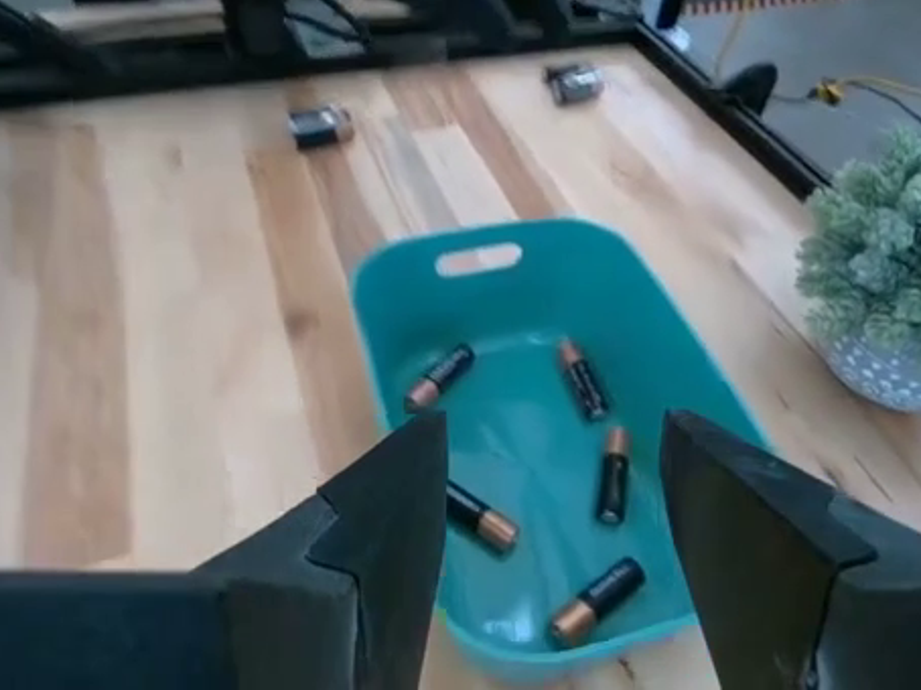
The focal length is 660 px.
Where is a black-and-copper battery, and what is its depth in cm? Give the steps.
Pixel: (319, 124)
Edge pixels: (293, 132), (350, 120)
Span in pixels = sqrt((350 - 293)^2 + (132 - 120)^2) = 58 px
Actual span ≈ 4.6 cm
Depth = focal length * actual span / span in pixels = 660 * 4.6 / 58 = 52.3 cm
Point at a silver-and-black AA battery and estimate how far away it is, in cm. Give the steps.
Pixel: (449, 368)
Edge pixels: (407, 409), (468, 347)
Span in pixels = sqrt((468 - 407)^2 + (409 - 347)^2) = 87 px
Actual span ≈ 4.9 cm
Depth = focal length * actual span / span in pixels = 660 * 4.9 / 87 = 37.2 cm
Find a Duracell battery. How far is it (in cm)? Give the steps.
Pixel: (597, 599)
Edge pixels: (554, 641), (637, 564)
Span in pixels = sqrt((637 - 554)^2 + (641 - 564)^2) = 113 px
Actual span ≈ 5.0 cm
Depth = focal length * actual span / span in pixels = 660 * 5.0 / 113 = 29.2 cm
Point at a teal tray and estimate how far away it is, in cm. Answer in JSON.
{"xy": [581, 293], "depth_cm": 36.8}
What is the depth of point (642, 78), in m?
0.63
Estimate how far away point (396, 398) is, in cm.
35.3
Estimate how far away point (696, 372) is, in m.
0.30
